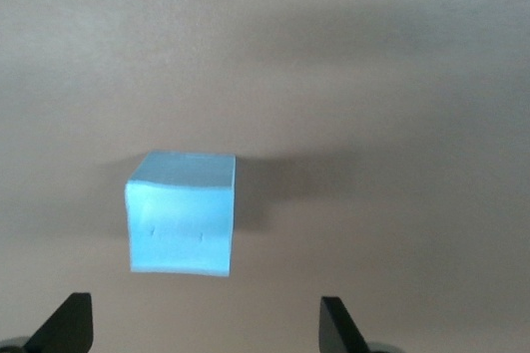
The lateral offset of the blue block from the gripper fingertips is 18 millimetres left.
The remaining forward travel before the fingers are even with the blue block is 58 millimetres.
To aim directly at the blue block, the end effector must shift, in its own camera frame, up.
